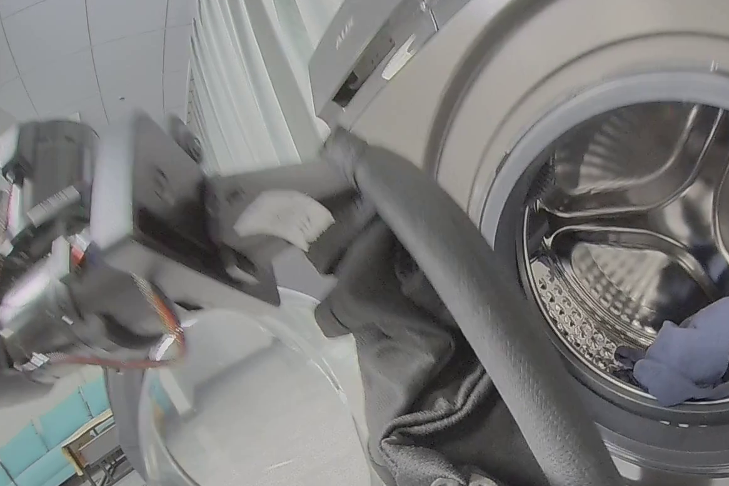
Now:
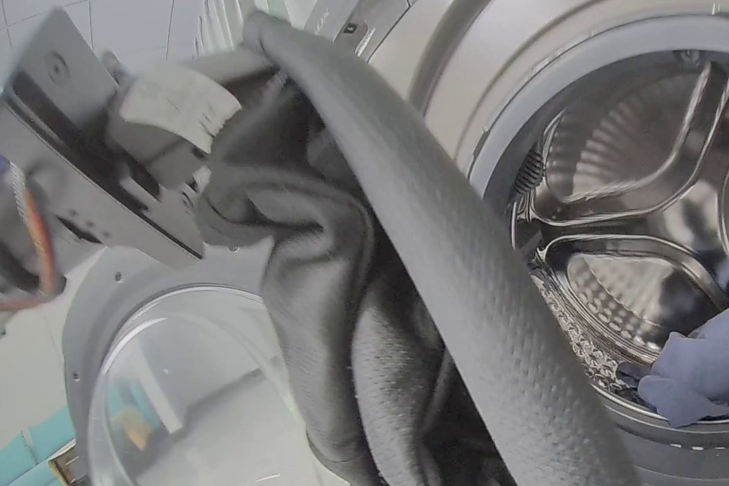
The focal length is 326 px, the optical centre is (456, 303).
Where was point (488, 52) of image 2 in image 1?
[510, 81]
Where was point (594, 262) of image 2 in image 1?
[596, 250]
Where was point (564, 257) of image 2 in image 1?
[569, 245]
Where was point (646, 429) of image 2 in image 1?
[639, 407]
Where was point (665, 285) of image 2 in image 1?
[663, 274]
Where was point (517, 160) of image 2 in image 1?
[531, 174]
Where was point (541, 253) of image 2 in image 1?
[547, 241]
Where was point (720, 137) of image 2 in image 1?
[720, 136]
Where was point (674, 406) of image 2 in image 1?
[663, 388]
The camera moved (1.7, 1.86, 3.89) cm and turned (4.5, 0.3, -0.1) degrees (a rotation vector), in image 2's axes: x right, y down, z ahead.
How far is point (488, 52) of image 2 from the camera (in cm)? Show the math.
Same point in image 1: (510, 81)
Lens distortion: too large to triangulate
Depth ≈ 17.7 cm
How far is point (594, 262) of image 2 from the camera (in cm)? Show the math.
Same point in image 1: (596, 250)
Lens distortion: too large to triangulate
Depth ≈ 50.2 cm
